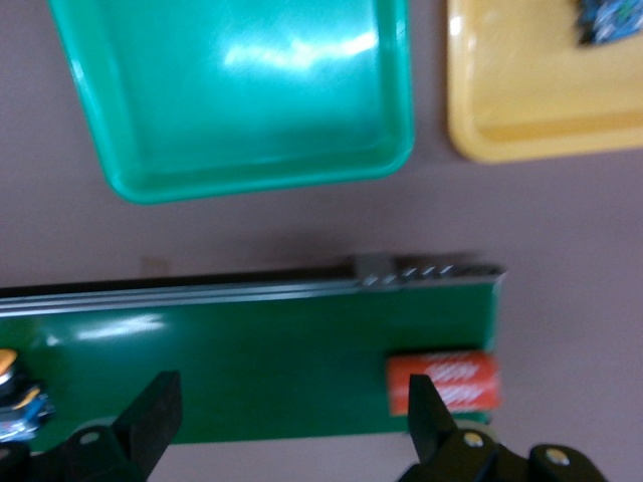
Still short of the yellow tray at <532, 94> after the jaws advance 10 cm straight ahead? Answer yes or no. Yes.
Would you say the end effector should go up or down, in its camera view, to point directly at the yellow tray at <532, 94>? Up.
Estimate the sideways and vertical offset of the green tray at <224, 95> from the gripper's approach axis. 6.9 cm to the left and 16.1 cm up.
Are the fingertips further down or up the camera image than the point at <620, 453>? Up.
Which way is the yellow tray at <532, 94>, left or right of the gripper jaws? Right.
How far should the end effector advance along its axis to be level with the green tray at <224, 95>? 17.3 cm.
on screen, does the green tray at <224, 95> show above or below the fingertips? Above.
